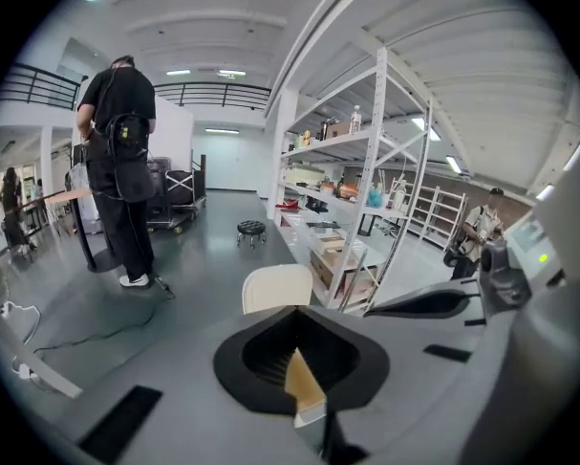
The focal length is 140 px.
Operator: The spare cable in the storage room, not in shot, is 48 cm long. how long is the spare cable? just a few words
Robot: 48 cm
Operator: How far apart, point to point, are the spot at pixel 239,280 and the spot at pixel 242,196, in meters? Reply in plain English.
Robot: Close to 3.89 m.
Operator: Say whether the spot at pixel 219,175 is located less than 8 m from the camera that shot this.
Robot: Yes
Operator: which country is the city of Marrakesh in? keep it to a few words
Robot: Morocco
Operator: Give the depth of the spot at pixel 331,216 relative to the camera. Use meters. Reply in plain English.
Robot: Roughly 3.92 m from the viewpoint.
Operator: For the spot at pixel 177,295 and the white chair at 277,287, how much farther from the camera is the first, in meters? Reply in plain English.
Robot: Roughly 0.49 m farther from the camera.
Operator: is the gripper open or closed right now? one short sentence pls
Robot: I can't tell for sure, since the jaws aren't clearly visible in this view.
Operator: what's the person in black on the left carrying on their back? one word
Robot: Backpack
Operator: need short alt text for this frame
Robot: Fisheye view of a workshop with shelving and people
